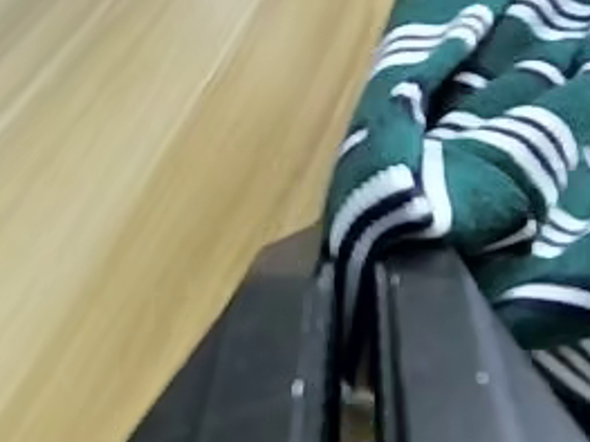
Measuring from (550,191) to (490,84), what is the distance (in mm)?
21

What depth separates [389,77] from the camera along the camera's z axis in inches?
3.56

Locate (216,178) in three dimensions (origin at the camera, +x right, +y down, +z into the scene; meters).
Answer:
(-0.025, -0.014, 0.222)

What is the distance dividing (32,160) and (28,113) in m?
0.04

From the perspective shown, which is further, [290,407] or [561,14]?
[561,14]

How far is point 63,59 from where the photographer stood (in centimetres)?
34.5

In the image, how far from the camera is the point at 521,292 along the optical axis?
0.08 metres

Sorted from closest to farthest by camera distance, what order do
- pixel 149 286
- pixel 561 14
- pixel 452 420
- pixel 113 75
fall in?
pixel 452 420, pixel 561 14, pixel 149 286, pixel 113 75

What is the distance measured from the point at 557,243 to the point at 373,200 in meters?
0.03

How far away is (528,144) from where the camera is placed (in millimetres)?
87

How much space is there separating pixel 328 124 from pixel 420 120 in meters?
0.13

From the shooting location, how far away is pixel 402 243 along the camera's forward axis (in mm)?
71

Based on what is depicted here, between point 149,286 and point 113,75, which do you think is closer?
point 149,286

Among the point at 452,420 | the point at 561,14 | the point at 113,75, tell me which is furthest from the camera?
the point at 113,75

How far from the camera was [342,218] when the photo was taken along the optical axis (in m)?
0.07

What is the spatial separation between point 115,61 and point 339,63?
5.23 inches

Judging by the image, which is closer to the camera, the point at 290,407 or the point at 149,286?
the point at 290,407

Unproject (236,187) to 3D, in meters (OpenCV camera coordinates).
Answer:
(-0.018, -0.011, 0.214)

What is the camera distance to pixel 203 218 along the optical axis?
0.697 feet

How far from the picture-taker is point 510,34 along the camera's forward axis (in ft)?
0.34

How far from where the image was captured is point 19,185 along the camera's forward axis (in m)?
0.28

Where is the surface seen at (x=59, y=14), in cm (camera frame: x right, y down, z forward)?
(-13.5, -11.9, 39.2)

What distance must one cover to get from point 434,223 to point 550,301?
0.069ft
